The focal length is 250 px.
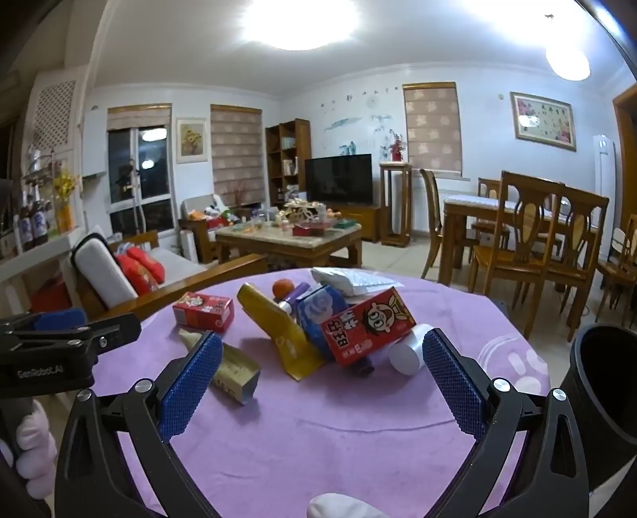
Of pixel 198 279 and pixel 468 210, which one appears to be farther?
pixel 468 210

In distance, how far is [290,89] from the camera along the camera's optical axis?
3743 millimetres

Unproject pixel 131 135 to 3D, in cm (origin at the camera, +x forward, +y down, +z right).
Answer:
(233.4, -186.9, -265.2)

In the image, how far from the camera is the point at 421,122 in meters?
2.90

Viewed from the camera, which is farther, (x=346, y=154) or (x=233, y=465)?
(x=346, y=154)

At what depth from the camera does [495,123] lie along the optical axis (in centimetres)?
225.8

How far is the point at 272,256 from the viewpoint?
7.213 ft

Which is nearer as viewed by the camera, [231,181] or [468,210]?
[468,210]

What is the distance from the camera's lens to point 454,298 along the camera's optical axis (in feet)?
1.24

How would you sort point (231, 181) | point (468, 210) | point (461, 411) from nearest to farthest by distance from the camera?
point (461, 411) < point (468, 210) < point (231, 181)

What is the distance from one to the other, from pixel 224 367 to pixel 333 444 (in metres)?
0.13

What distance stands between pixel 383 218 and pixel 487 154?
71.17 inches

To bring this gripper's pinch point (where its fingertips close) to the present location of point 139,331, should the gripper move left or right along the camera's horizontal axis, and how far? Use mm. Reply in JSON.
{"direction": "left", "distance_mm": 117}

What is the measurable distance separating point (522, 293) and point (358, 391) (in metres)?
2.26

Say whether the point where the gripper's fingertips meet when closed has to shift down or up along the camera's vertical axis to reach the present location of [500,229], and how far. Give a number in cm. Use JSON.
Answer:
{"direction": "up", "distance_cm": 25.1}

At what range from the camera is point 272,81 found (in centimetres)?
334.7

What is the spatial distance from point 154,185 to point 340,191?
110.84 inches

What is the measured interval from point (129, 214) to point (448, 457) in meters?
3.71

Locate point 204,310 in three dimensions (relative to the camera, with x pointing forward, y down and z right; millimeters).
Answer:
(327, 62, -167)

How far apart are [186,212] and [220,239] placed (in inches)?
48.22

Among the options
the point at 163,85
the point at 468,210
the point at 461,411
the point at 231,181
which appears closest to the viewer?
the point at 461,411

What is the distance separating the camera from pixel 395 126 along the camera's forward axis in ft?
10.31

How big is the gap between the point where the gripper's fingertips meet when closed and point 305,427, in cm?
11.9

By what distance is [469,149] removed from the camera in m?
2.63

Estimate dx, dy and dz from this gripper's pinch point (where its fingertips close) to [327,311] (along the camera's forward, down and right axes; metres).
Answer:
(0.153, 0.014, 0.008)

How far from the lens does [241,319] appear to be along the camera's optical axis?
0.36 meters

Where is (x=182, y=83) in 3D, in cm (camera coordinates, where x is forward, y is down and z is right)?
(260.5, -289.6, -215.5)
